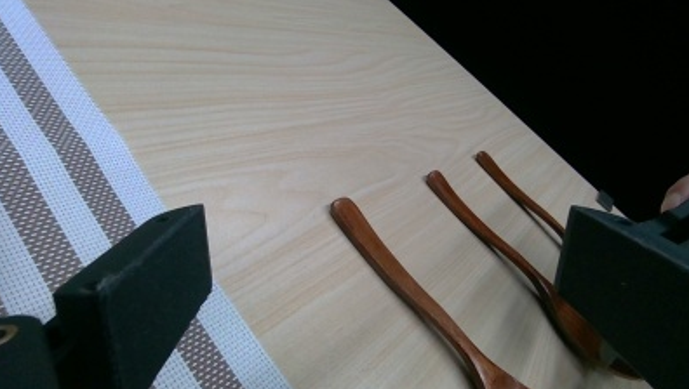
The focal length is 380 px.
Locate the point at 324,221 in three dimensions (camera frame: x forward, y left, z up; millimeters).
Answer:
(206, 11, -15)

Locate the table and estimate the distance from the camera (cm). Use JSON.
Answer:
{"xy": [268, 99], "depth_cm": 25.6}

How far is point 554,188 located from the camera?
409 millimetres

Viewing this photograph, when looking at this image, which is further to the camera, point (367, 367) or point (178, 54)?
point (178, 54)

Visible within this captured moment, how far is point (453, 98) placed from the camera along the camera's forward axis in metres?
0.444

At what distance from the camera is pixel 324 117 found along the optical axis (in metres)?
0.276

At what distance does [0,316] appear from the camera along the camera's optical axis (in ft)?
0.373

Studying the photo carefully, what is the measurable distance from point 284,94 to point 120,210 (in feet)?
0.486

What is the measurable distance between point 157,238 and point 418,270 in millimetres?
171

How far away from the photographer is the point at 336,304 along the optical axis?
17.4cm

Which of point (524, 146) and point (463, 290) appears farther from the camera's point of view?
point (524, 146)

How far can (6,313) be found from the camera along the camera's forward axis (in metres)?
0.115

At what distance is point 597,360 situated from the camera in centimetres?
22.8

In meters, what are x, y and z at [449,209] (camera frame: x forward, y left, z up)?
(0.276, -0.077, -0.011)

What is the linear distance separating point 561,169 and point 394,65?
0.248 m

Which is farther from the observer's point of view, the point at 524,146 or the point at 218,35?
the point at 524,146

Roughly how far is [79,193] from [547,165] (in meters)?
0.462

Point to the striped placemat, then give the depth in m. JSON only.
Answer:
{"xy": [42, 158], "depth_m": 0.152}

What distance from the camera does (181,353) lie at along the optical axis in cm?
13.0
